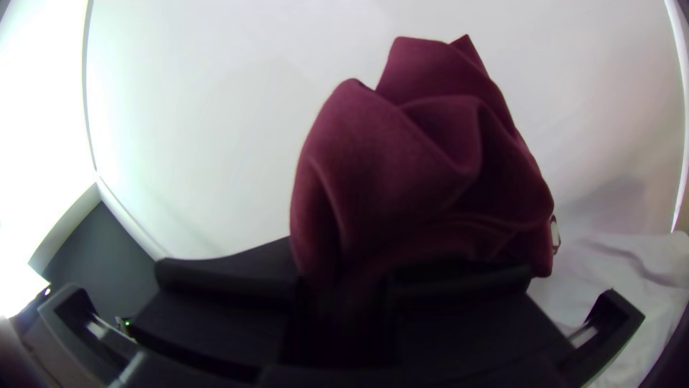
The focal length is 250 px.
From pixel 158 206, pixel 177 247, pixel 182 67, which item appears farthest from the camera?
pixel 177 247

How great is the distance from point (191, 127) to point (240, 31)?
0.249 meters

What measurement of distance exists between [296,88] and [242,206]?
336 mm

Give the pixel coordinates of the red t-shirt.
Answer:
(423, 158)

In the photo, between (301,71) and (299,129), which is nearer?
(301,71)

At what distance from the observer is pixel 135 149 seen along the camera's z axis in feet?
1.791

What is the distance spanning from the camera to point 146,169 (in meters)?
0.584

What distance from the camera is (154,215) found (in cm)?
75.3

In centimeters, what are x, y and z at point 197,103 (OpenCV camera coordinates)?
(-27.9, -11.7, 39.6)

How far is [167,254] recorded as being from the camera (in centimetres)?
98.2

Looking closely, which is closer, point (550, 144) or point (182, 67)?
point (550, 144)

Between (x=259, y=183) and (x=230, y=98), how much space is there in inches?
7.26

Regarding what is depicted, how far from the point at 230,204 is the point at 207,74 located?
320 millimetres

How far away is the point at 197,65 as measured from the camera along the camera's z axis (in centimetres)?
34.7

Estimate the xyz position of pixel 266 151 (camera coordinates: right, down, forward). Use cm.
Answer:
(-13.9, -2.3, 42.3)

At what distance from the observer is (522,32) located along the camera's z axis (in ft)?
0.687

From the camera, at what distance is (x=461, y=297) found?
0.040m

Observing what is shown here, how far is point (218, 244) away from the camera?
695mm
